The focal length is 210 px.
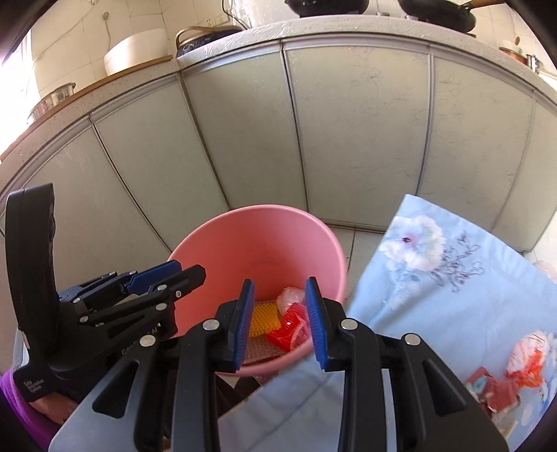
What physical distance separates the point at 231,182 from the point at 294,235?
648mm

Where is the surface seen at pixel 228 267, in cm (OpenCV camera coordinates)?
(-8.6, 6.5, 35.0)

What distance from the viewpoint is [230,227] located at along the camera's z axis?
0.32m

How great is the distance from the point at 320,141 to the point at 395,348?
0.64 meters

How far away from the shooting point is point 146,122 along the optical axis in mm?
501

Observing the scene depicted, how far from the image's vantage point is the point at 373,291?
18.8 centimetres

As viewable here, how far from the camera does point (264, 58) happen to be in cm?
46.3

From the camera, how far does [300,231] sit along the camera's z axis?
291 mm

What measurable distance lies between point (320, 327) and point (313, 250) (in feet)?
0.69

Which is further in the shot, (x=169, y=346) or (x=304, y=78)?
(x=304, y=78)

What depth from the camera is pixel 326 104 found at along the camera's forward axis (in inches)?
20.48

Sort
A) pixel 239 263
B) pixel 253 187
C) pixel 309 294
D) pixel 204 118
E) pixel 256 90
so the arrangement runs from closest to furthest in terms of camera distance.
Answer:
pixel 309 294
pixel 239 263
pixel 256 90
pixel 204 118
pixel 253 187

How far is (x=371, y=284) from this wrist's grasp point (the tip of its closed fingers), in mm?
113

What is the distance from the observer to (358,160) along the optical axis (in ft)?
2.01

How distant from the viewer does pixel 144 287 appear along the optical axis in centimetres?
15.5

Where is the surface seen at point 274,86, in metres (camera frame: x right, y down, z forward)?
(-0.013, -0.415, 0.525)

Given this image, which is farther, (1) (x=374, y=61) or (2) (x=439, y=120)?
(2) (x=439, y=120)

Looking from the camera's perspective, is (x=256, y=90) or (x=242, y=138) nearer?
(x=256, y=90)

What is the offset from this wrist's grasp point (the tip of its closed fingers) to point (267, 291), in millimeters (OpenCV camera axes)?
(-23, 85, 281)

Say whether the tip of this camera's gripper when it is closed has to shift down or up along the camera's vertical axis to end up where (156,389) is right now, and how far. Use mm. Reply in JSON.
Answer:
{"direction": "down", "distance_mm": 22}

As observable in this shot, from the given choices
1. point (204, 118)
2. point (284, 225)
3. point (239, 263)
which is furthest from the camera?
point (204, 118)

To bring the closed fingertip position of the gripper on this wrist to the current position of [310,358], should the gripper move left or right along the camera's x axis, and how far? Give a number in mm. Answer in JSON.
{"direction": "right", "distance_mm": 25}

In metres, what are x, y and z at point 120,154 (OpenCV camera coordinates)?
(-0.441, -0.208, 0.448)

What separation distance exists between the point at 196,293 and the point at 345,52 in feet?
2.06

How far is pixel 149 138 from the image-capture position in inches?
20.81

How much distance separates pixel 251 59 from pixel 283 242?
1.764 ft

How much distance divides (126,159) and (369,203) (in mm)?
799
